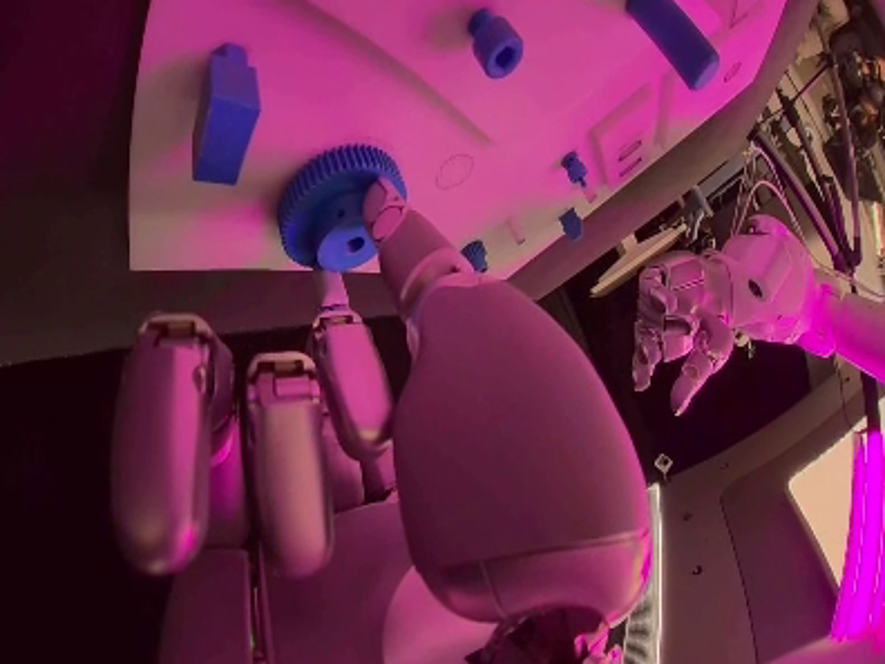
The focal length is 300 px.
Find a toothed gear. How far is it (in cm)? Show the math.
Position in the image: (340, 211)
Endpoints: (305, 265), (369, 147)
Size in pixels = √((369 - 305)² + (265 - 147)²) = 134 px
Actual size ≈ 5.0 cm
Distance from the camera = focal length × actual size / size in pixels = 300 × 5.0 / 134 = 11.2 cm
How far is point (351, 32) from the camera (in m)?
0.071
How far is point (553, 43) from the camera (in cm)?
8.4
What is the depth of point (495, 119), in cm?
11.0
